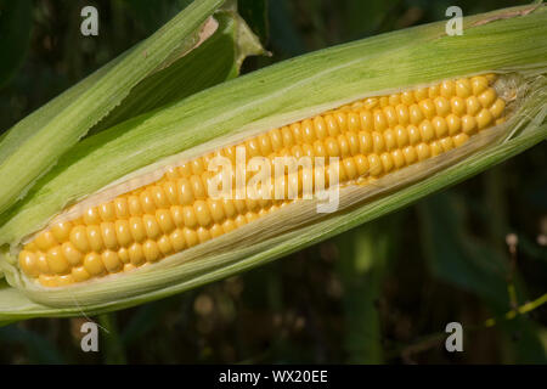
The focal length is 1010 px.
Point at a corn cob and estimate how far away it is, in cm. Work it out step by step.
Pixel: (208, 216)
Endpoints: (22, 268), (496, 92)
Size in the image = √((496 - 22)² + (268 - 92)²) = 506 px
True size ≈ 18.0 cm
Depth = focal length · true size / size in the image = 1010 · 18.0 / 506 = 35.9 cm
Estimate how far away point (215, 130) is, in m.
0.360
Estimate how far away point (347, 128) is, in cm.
36.6
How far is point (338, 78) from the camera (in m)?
0.365
